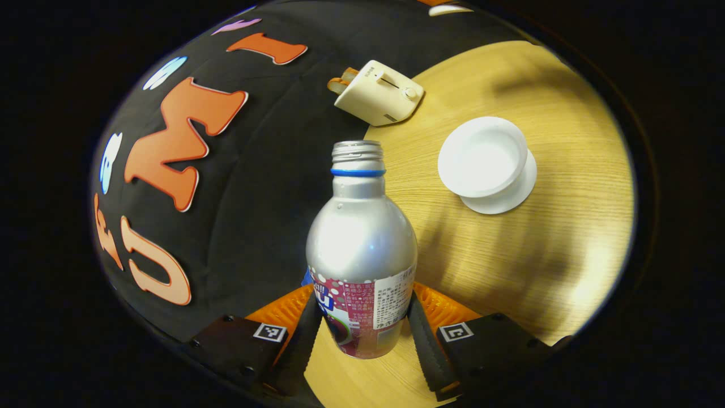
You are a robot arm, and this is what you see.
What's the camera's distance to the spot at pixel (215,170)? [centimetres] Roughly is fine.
26 centimetres

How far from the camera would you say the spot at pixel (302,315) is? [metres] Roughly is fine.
0.08 metres

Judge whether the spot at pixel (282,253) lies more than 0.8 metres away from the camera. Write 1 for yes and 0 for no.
0

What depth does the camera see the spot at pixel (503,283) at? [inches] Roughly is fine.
4 inches

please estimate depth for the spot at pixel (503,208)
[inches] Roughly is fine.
5 inches

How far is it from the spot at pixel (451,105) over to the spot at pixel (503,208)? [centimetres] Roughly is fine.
24 centimetres

